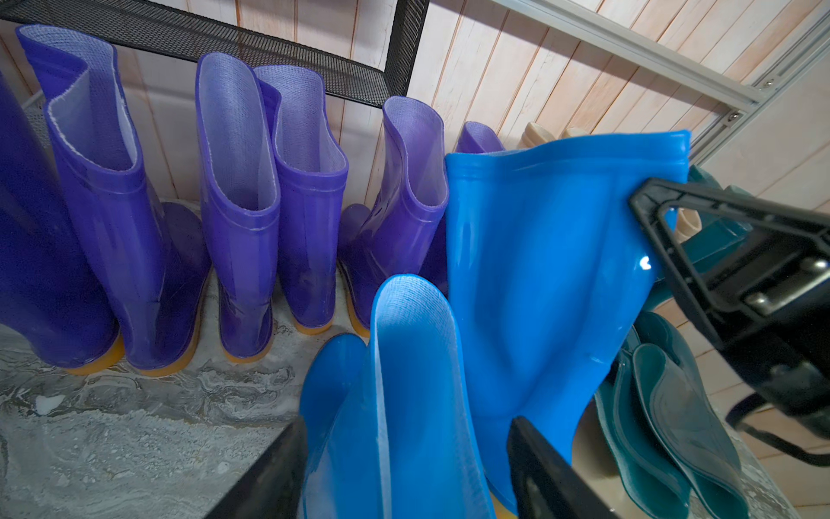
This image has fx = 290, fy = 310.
To be level with the purple rubber boot at (384, 238), the gripper must still advance 20 cm.
Pointing the fingers straight at the purple rain boot at (301, 231) calls for a shift of 9 cm left and 0 cm up.
The side offset from the fingertips to the purple rubber boot at (384, 238) works out to 2 cm left.
